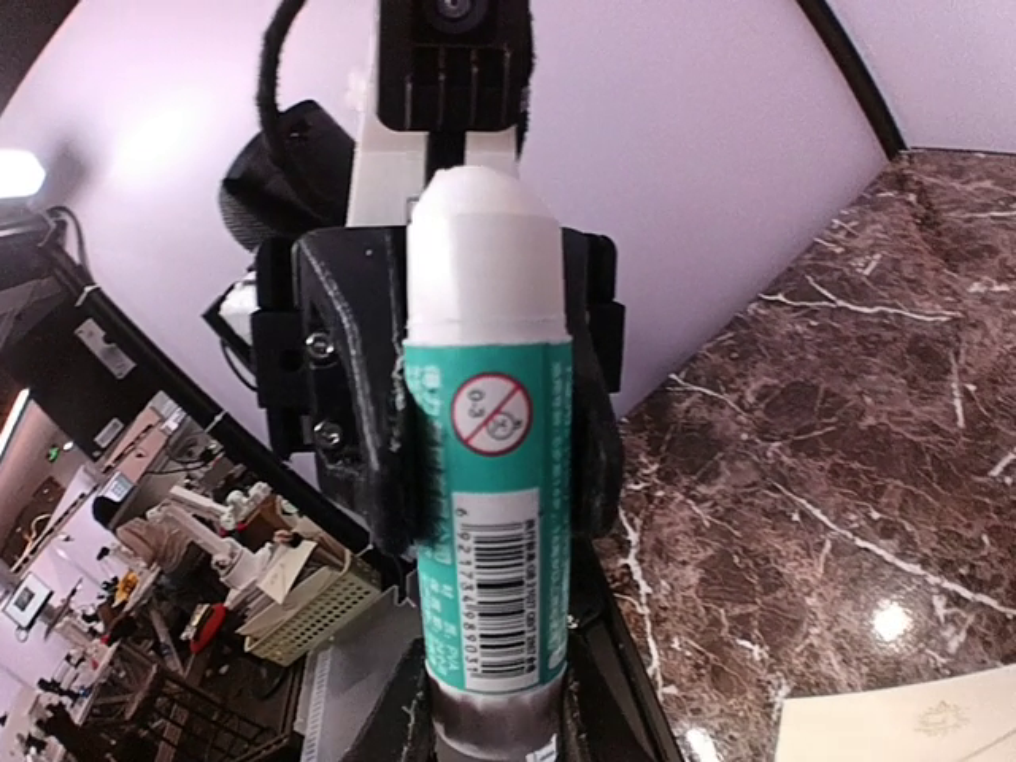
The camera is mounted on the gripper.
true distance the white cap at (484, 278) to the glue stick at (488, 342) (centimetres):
0.8
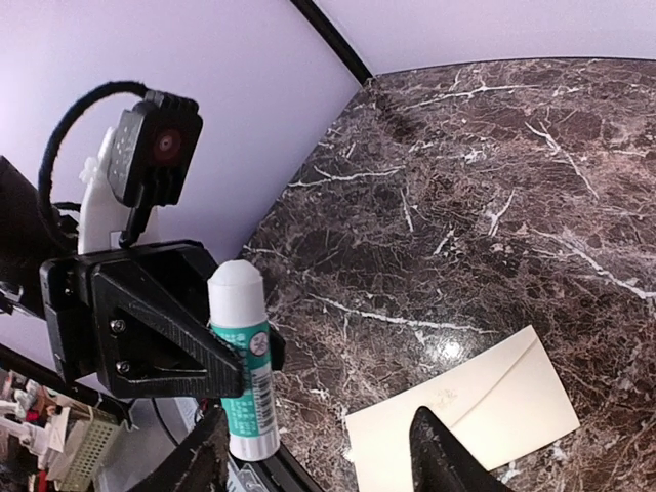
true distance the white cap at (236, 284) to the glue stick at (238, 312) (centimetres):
1.0
